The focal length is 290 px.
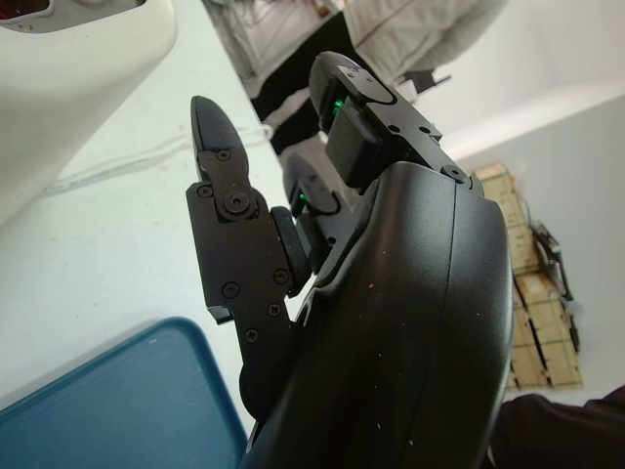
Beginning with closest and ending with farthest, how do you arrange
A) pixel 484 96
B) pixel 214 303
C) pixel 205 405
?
1. pixel 214 303
2. pixel 205 405
3. pixel 484 96

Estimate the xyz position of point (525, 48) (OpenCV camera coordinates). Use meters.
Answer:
(1.770, -1.425, 2.271)

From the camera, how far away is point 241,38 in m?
2.376

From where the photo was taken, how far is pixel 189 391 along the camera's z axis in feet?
0.784

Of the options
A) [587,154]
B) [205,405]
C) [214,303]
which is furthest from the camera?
[587,154]

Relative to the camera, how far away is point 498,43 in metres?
2.330

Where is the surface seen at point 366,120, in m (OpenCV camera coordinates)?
(0.021, -0.036, 0.097)

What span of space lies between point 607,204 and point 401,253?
307.0cm

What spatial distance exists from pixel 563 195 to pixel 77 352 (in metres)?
3.007

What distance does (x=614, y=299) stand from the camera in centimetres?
222.3

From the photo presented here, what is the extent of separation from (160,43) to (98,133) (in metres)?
0.176

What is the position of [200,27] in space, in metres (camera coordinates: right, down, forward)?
(-0.156, -0.310, 0.451)

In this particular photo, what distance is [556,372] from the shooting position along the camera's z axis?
224.2cm

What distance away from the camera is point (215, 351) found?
10.75 inches

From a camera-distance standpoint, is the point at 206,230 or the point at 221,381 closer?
the point at 206,230

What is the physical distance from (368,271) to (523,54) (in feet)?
10.364

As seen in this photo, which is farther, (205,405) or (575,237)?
(575,237)

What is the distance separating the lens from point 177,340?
24.5cm

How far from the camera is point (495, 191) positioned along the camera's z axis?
7.941ft

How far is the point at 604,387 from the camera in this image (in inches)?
91.67

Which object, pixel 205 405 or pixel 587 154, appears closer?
pixel 205 405

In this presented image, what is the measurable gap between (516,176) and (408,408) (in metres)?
2.898

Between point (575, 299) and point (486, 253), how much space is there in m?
3.200
